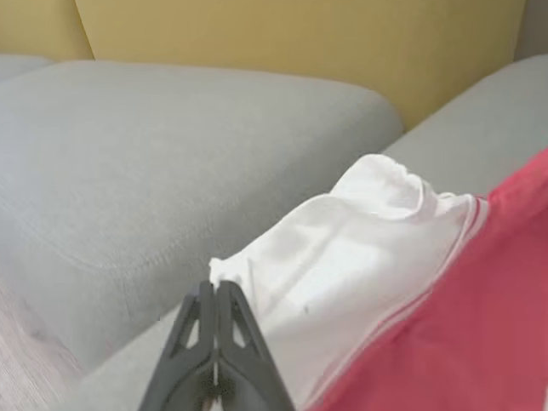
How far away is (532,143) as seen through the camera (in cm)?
40.4

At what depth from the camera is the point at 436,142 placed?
17.93 inches

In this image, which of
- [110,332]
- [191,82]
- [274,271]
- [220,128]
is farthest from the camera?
[191,82]

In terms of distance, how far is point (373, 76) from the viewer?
0.742m

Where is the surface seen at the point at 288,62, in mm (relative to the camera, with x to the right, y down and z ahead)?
(22, -268, 842)

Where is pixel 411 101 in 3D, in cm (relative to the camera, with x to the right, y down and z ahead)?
(21.5, -16.3, 72.7)

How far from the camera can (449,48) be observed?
0.683 meters

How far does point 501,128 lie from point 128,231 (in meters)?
0.384

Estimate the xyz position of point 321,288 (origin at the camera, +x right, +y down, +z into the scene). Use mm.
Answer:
(17, 31, 157)

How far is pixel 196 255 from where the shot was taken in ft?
1.386

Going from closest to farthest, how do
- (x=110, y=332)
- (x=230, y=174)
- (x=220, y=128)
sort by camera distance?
(x=110, y=332), (x=230, y=174), (x=220, y=128)

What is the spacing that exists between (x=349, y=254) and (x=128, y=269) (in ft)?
0.960

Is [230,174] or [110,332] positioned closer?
[110,332]

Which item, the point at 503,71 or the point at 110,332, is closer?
the point at 110,332

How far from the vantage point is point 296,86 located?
2.297 feet

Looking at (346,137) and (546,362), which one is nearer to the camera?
(546,362)

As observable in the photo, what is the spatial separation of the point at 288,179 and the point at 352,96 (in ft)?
0.728

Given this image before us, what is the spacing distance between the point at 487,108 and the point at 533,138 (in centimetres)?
10.3

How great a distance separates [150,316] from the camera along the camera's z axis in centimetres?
40.0

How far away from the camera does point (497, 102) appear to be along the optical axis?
518 mm

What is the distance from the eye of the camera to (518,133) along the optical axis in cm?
42.6

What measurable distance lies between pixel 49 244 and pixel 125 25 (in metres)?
0.887

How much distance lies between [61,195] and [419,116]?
56.2cm
